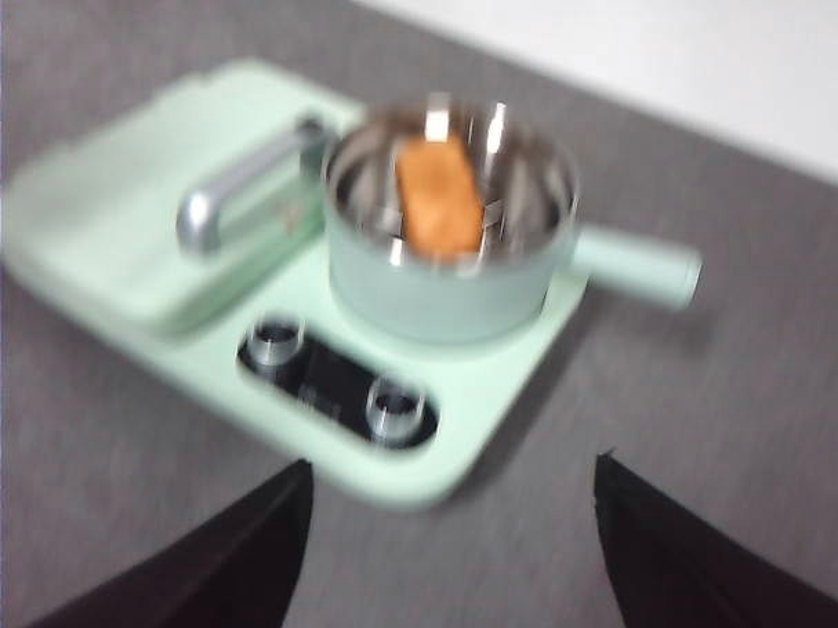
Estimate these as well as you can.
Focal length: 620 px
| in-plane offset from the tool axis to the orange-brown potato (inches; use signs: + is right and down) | [-0.2, -0.2] |
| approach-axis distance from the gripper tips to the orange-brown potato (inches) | 10.4 |
